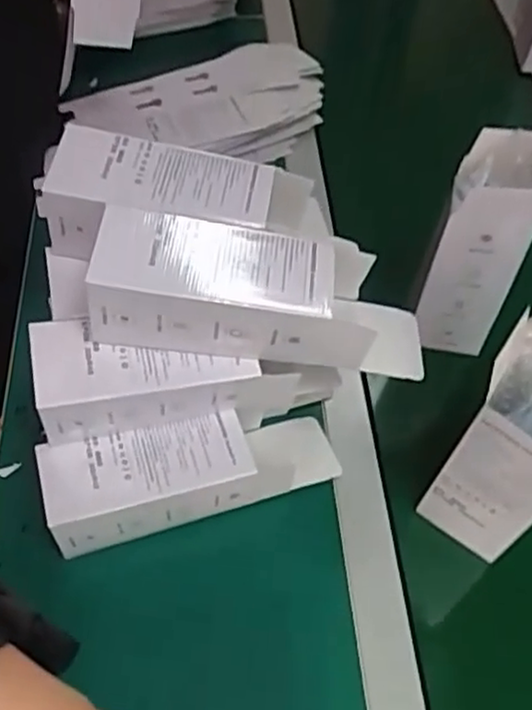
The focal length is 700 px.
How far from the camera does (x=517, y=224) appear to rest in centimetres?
58.4

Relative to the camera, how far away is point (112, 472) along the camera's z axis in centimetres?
51.9

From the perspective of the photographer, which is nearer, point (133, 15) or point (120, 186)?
point (120, 186)

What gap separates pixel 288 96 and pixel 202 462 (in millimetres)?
515

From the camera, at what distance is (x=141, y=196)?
0.493 meters

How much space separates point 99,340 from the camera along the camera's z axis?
49.7 cm

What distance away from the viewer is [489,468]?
0.510 metres

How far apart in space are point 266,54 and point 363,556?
0.675 meters

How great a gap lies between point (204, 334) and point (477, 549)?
29.2 centimetres

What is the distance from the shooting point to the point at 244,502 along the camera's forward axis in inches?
22.82

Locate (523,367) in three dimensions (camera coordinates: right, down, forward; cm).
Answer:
(16.4, 1.1, 47.9)

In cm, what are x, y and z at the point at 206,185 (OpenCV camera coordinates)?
(-4.5, -11.9, 50.8)

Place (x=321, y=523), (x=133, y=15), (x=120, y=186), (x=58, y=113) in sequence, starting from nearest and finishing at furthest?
(x=120, y=186)
(x=321, y=523)
(x=133, y=15)
(x=58, y=113)

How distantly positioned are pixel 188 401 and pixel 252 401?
0.058 m

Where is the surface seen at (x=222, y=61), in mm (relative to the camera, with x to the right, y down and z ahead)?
(-61, -365, 913)

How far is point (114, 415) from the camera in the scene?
0.511 meters

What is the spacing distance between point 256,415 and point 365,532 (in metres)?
0.137

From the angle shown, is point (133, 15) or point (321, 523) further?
point (133, 15)

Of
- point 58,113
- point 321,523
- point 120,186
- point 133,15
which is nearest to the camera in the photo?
point 120,186

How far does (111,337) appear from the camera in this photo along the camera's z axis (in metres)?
0.493

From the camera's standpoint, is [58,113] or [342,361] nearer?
[342,361]

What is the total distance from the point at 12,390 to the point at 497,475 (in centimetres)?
42.9

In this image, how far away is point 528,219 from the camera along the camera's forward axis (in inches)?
22.76
